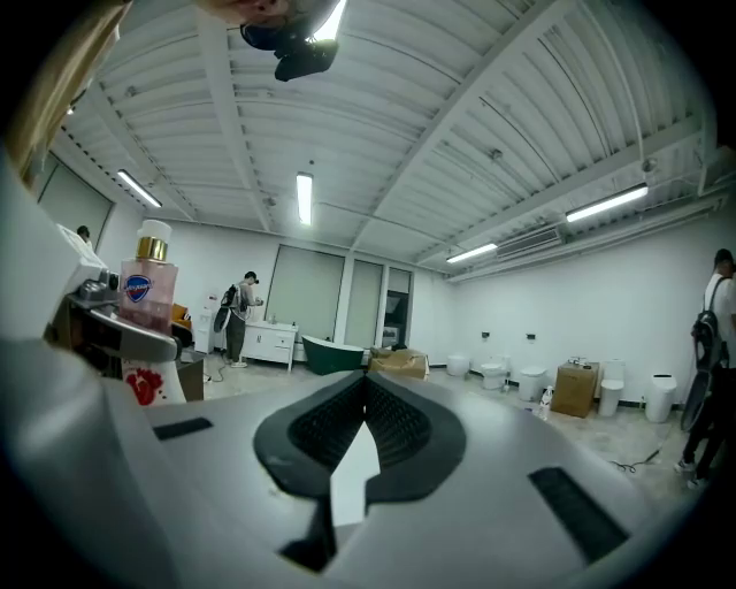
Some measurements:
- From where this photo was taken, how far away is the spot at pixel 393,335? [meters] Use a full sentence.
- Measured from the camera, the spot at pixel 393,335 is 4.40 metres away.
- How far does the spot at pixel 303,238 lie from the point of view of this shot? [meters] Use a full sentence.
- Looking through the camera, the spot at pixel 303,238 is about 3.60 metres away.
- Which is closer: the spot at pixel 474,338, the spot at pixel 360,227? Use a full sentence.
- Looking at the spot at pixel 474,338 and the spot at pixel 360,227, what sits nearer the lens is the spot at pixel 360,227.
